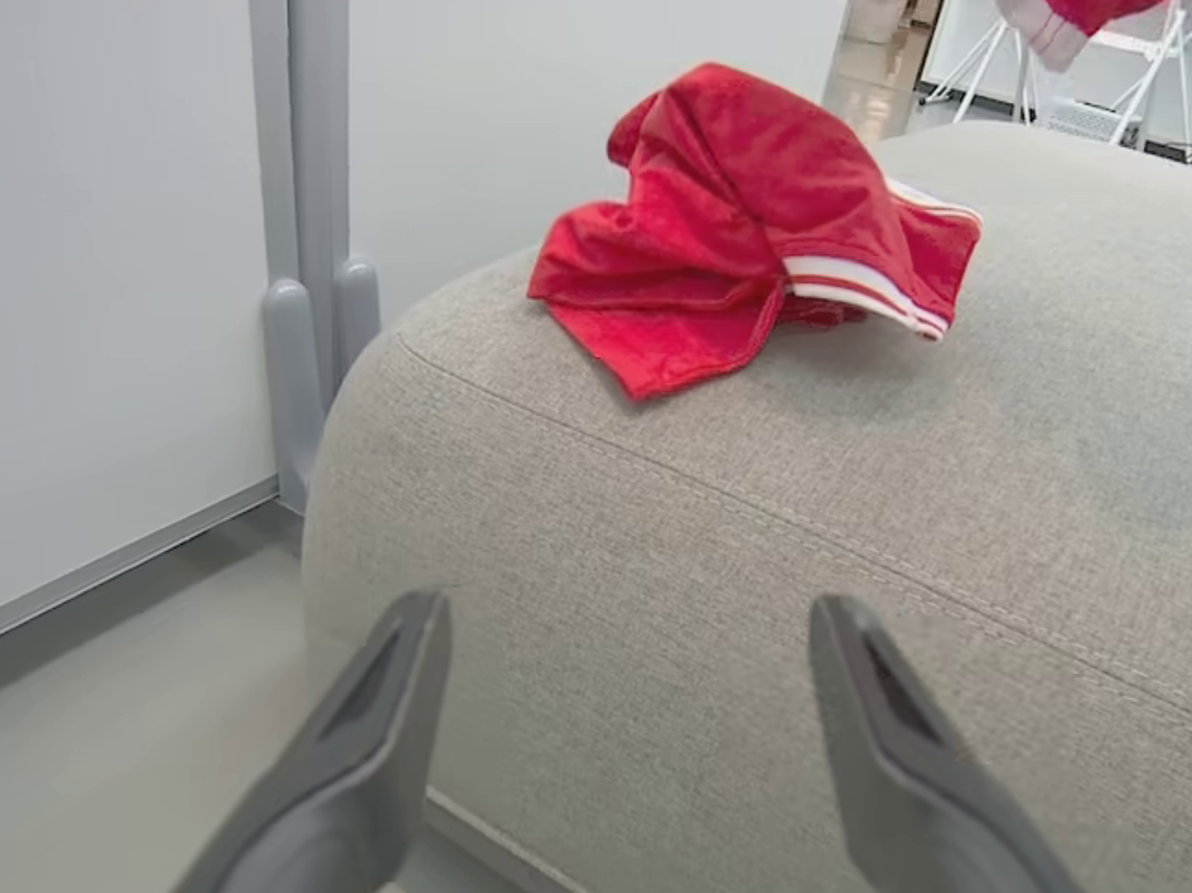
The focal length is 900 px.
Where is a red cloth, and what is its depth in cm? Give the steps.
Location: (761, 231)
Edge pixels: (671, 391), (847, 128)
Size in pixels = sqrt((847 - 671)^2 + (391 - 128)^2) = 316 px
True size ≈ 12.1 cm
Depth = focal length * true size / size in pixels = 900 * 12.1 / 316 = 34.5 cm
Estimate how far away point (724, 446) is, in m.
0.35
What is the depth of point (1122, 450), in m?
0.35
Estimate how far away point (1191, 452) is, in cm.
35.2
